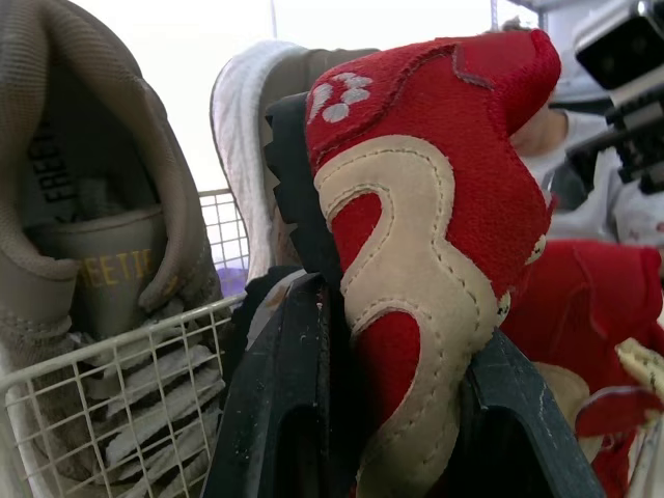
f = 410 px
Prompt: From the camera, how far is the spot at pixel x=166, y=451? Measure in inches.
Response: I'd say 7.2 inches.

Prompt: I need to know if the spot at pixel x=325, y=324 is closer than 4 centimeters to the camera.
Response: No

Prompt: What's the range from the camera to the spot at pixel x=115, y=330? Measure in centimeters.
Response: 16.4 centimeters from the camera.

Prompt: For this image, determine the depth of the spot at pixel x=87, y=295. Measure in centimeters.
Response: It's 15.8 centimeters away.

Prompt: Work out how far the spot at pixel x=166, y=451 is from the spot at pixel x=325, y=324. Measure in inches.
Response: About 6.3 inches, straight-line.

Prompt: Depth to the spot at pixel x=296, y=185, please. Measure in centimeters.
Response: About 9.6 centimeters from the camera.

